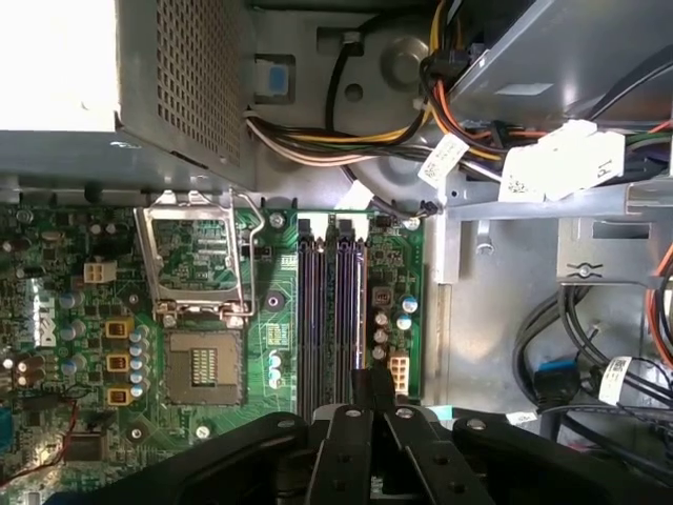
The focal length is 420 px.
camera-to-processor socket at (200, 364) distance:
22.6 centimeters.
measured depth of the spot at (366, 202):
22.4 centimeters.
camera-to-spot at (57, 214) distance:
21.7 centimeters.
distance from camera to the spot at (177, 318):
22.1 centimeters.
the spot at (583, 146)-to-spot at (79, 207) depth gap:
11.2 centimeters.
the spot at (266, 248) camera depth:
21.3 centimeters.
